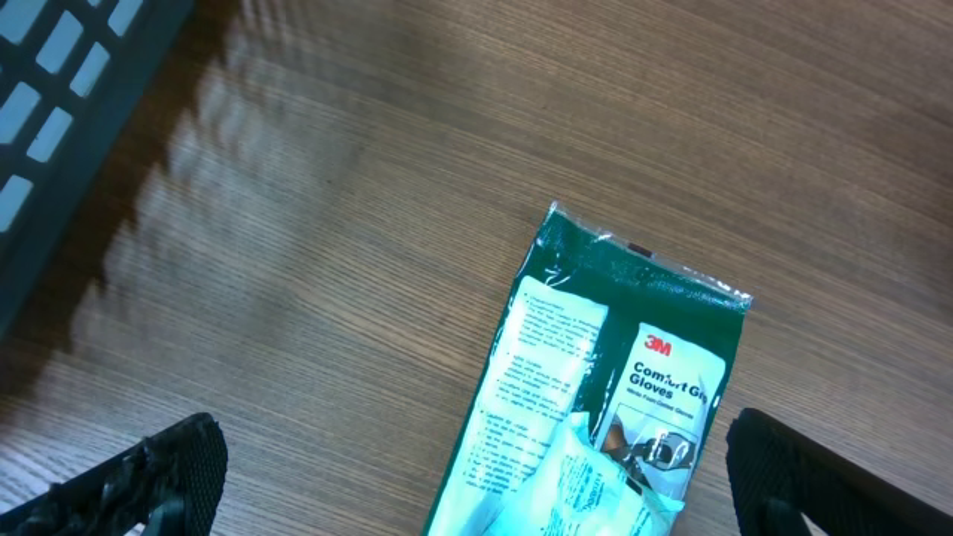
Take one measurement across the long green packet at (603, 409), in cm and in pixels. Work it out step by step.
True size ≈ 12.9 cm
Endpoints: (484, 366), (703, 445)
Size in pixels = √((703 − 484)² + (445 − 366)²) = 233 px
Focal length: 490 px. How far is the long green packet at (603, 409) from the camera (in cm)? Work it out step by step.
Distance = focal length × true size / size in pixels = 490 × 12.9 / 233 = 27.1 cm
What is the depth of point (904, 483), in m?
0.28
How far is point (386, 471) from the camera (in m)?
0.26
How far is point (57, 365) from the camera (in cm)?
25.5
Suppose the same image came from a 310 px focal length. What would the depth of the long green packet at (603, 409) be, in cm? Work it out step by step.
Distance = focal length × true size / size in pixels = 310 × 12.9 / 233 = 17.2 cm
